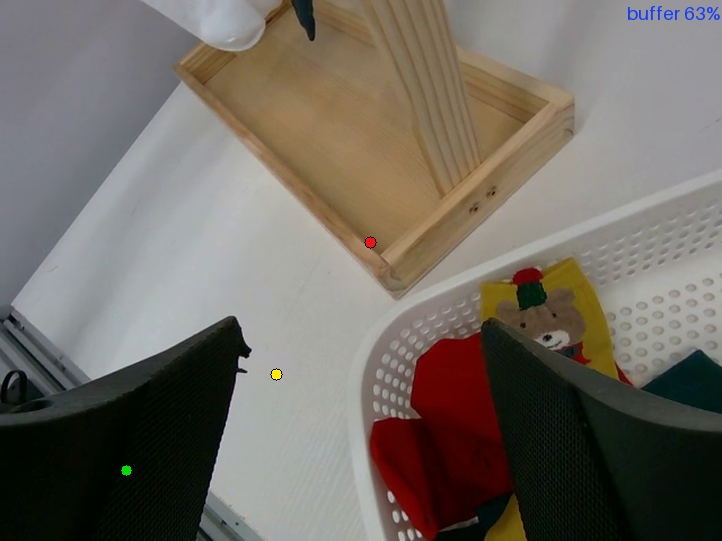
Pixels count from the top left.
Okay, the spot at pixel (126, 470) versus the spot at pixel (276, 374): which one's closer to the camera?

The spot at pixel (126, 470).

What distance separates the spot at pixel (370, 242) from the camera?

444 mm.

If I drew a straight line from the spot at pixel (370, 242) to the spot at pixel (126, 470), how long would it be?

374 mm.

